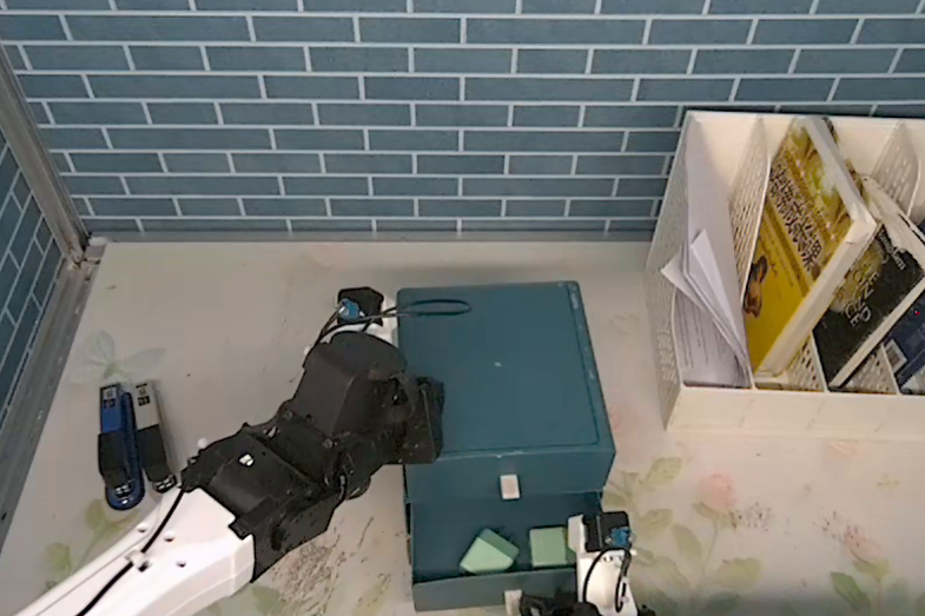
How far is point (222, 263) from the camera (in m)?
1.22
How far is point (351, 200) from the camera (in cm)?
123.3
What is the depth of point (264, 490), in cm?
54.9
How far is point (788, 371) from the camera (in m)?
1.07
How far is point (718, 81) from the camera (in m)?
1.08
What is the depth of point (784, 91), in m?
1.09
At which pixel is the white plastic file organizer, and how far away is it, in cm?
(811, 275), 94.4 cm
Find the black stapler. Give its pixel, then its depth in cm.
(146, 415), 101.5 cm
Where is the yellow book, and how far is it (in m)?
(814, 222), 0.945 m
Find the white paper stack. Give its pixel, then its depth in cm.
(709, 322), 87.6 cm
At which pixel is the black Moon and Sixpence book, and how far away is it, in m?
(896, 265), 0.946 m
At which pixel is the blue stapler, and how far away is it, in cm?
(125, 488), 96.5 cm
